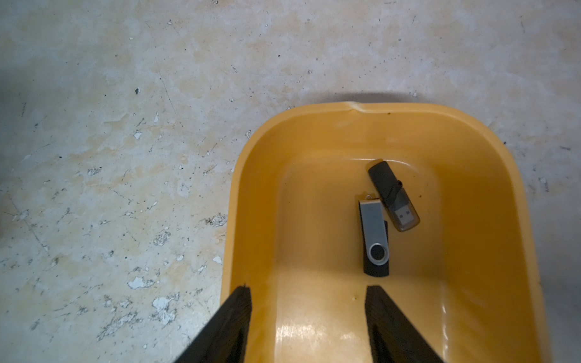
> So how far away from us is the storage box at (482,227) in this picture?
5.2 in or so.
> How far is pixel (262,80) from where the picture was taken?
About 8.3 in from the camera.
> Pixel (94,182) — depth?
Around 8.4 in.
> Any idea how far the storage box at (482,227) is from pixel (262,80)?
About 8.1 in apart.
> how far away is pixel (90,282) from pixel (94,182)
Roughly 3.4 in in a straight line.
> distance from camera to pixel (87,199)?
Approximately 8.3 in.
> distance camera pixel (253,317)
The depth is 5.9 in.
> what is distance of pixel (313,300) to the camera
Depth: 6.8 in.
